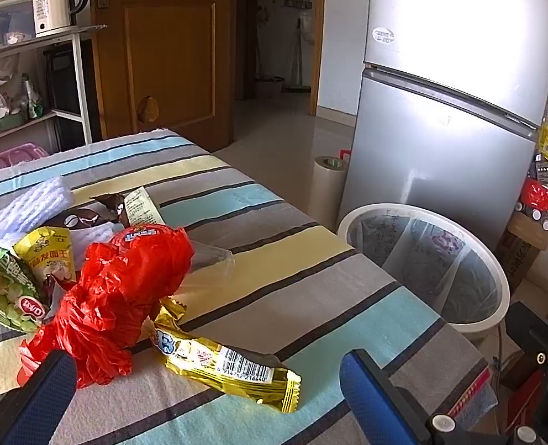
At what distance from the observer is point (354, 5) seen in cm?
216.0

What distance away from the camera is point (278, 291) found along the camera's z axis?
0.250m

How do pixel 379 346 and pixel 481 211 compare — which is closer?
pixel 379 346

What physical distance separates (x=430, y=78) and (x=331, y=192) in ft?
1.852

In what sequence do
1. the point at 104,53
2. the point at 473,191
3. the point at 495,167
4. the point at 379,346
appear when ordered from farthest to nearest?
the point at 104,53, the point at 473,191, the point at 495,167, the point at 379,346

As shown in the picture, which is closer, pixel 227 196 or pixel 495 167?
pixel 227 196

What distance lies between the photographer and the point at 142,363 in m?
0.182

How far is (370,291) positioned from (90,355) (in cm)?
20.8

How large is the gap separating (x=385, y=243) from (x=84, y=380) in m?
0.457

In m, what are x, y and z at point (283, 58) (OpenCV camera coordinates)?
(0.169, -1.854, 3.546)

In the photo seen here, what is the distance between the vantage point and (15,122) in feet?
3.243

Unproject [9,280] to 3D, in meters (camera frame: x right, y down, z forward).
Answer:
(-0.173, 0.036, 0.173)

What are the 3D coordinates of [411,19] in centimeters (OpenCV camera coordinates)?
(35.5, -49.4, 67.2)

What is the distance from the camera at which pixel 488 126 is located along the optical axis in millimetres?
666

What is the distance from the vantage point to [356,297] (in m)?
0.256

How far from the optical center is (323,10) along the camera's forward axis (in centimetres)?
231.5

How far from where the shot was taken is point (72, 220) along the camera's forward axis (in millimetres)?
279

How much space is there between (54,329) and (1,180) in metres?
0.372

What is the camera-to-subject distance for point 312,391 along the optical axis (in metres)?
0.182

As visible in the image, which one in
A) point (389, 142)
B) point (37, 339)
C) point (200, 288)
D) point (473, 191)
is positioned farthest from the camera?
point (389, 142)

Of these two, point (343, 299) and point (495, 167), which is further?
point (495, 167)

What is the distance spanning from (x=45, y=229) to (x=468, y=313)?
0.519 m

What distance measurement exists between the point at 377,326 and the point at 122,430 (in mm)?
182
